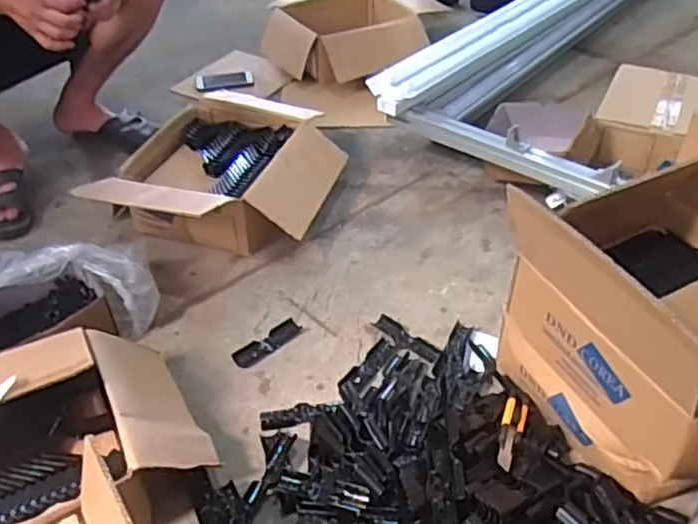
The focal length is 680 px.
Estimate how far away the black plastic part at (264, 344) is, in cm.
114.6
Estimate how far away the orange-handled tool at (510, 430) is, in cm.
93.3
